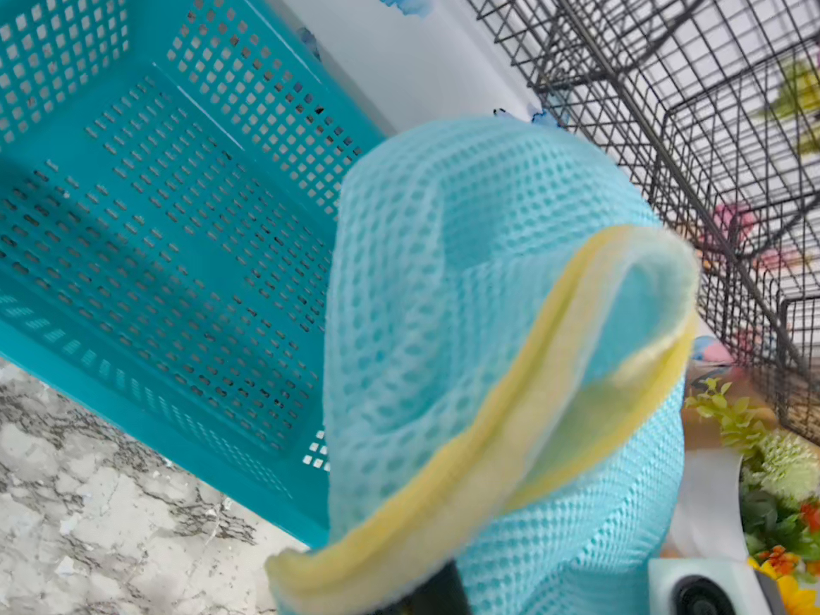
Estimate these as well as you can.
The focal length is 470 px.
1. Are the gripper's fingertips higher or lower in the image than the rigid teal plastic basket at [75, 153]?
lower
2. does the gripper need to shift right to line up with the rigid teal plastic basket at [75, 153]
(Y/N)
N
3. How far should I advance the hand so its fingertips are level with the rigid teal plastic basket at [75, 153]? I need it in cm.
28.1 centimeters
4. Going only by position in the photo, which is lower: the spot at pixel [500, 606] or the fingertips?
the spot at pixel [500, 606]
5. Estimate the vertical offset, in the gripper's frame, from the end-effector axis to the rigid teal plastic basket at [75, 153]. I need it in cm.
1.1 centimeters up
